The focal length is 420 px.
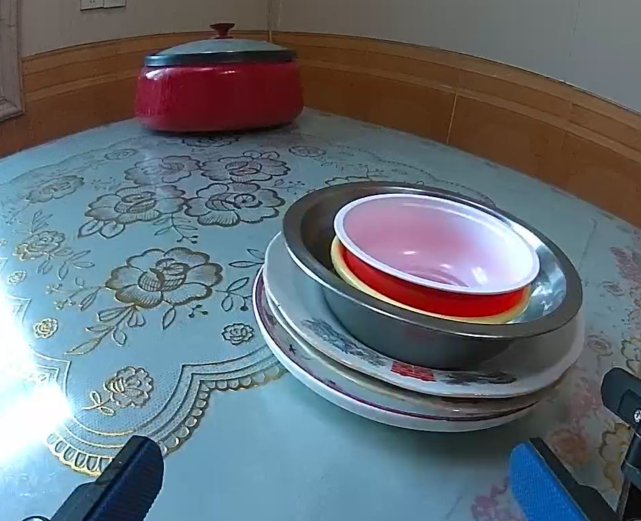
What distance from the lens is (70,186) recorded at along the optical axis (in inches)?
19.02

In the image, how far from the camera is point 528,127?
1.23 m

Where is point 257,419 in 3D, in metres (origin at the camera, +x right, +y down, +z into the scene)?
(-0.035, 0.085, 0.211)

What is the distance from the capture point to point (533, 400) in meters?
0.18

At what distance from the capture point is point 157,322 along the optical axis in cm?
27.0

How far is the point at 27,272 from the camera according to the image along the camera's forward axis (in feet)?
1.03

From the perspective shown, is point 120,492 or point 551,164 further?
point 551,164

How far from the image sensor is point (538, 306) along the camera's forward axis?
0.21 m

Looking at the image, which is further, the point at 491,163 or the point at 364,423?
the point at 491,163

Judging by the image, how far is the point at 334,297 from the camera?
7.77 inches

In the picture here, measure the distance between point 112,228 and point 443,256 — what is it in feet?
1.03

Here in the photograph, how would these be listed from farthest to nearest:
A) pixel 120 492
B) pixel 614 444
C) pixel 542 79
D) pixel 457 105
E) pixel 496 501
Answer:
pixel 457 105 → pixel 542 79 → pixel 614 444 → pixel 496 501 → pixel 120 492

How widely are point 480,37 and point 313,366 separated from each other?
1.43 meters

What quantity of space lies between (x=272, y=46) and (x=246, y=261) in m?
0.57

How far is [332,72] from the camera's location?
1.64m

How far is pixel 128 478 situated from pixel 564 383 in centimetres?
28.3

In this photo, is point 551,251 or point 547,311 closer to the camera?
point 547,311

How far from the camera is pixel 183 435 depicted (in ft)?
0.64

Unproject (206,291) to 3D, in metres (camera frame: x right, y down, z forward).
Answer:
(-0.086, 0.022, 0.305)

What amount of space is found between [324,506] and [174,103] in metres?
0.66

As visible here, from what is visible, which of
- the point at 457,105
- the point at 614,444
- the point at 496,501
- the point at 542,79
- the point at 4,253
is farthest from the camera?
the point at 457,105

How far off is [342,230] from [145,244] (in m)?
0.22

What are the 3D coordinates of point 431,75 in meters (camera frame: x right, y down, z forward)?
(0.397, -0.689, 1.387)
